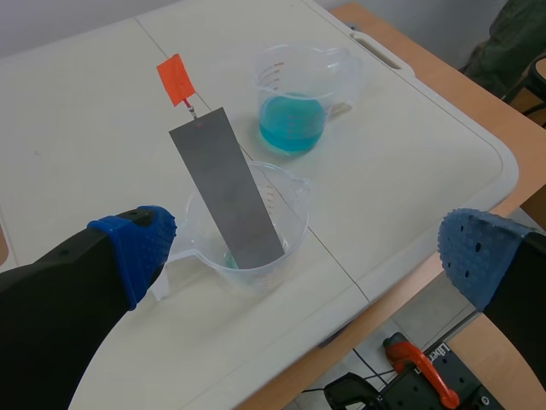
At what distance from the camera does the plate at (225, 196) appear? Round it.
The depth is 28 cm.
Does the camera see the surface at (76, 219) from a shorter distance than the surface at (189, 113)? Answer yes or no.
Yes
Relative to the camera, is the surface at (443, 319) nearer than the orange-handled clamp at (428, 371)? Answer yes or no.
No
Can you tell how far the surface at (405, 371) is from the camera? Round it.
47 cm from the camera.
